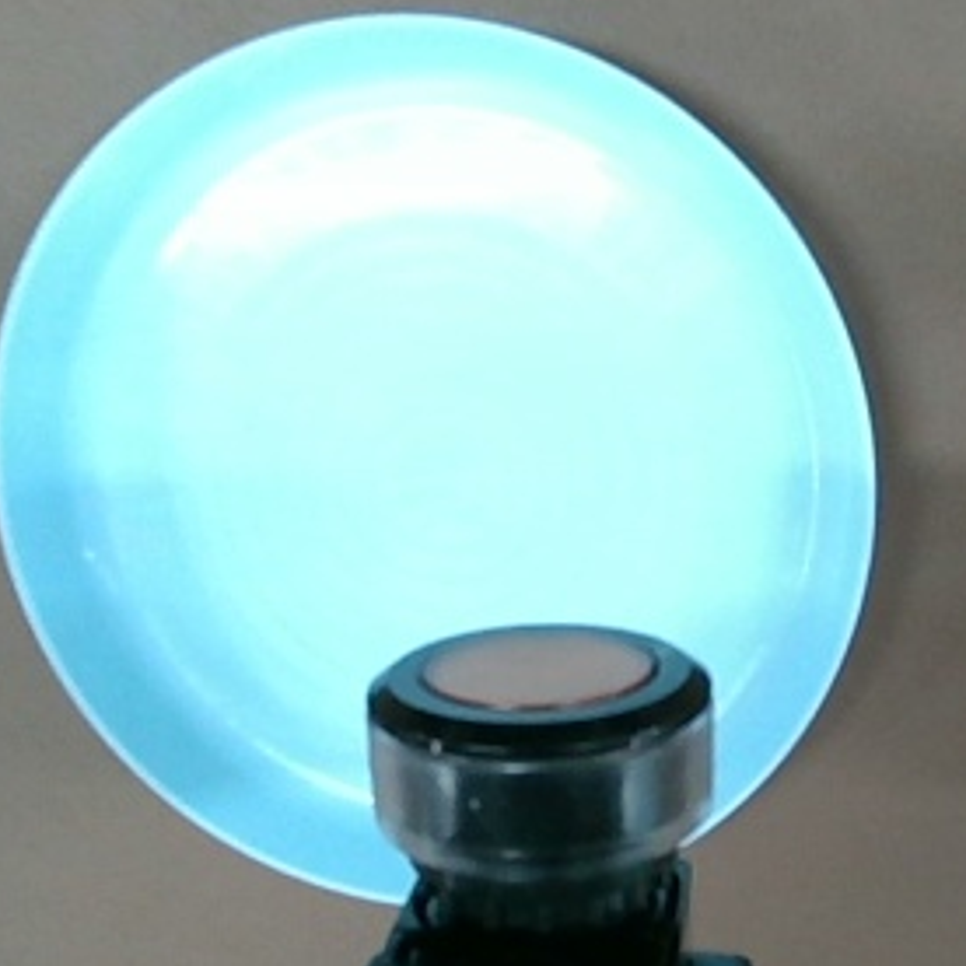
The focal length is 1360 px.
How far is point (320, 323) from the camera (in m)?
0.28
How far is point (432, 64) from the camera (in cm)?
25.6
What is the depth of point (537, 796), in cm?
12.5
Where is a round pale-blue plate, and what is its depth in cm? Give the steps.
Location: (348, 383)
Edge pixels: (0, 538), (855, 354)
Size in pixels = sqrt((855 - 0)^2 + (538 - 354)^2) = 875 px
True size ≈ 18.3 cm
Depth = focal length * true size / size in pixels = 1360 * 18.3 / 875 = 28.4 cm
